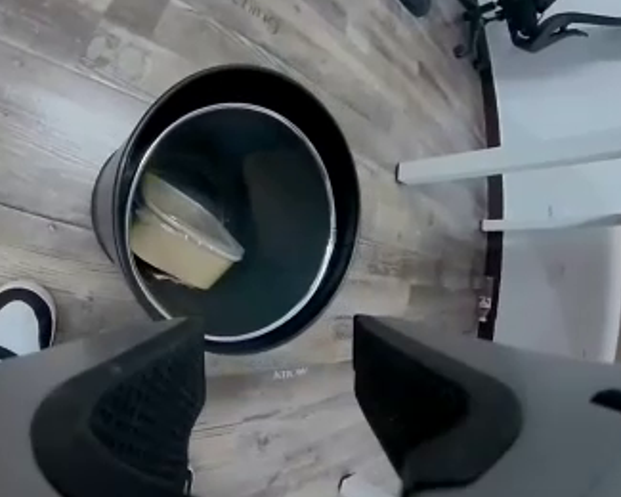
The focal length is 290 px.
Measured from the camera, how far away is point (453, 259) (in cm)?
122.8

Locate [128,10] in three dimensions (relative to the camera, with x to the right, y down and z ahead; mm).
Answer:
(-294, -370, 314)

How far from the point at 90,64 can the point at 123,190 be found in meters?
0.34

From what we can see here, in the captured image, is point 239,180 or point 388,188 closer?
point 239,180

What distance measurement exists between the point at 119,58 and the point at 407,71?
3.132 ft

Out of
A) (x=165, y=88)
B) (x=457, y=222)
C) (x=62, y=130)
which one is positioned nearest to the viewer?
(x=62, y=130)

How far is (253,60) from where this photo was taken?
48.5 centimetres

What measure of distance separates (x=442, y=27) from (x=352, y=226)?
1.58 meters

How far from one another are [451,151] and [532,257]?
797 mm

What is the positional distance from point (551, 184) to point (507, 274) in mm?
558

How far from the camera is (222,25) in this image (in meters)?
0.43

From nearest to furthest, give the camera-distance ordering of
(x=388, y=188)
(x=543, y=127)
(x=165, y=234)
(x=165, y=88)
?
(x=165, y=234) → (x=165, y=88) → (x=388, y=188) → (x=543, y=127)

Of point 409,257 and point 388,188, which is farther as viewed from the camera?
point 409,257

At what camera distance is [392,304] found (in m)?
0.89

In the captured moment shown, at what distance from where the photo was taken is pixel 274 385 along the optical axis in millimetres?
609

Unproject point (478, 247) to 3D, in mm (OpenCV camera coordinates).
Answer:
(895, 24, 1484)

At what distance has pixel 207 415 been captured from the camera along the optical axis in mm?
510

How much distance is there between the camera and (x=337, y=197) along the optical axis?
0.31 meters

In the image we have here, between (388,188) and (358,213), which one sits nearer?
(358,213)

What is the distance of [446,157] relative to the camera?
0.74 m

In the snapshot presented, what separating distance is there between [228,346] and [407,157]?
0.86 m

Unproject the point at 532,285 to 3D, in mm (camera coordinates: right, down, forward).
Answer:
(1193, 251, 1432)

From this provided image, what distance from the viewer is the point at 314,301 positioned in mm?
302
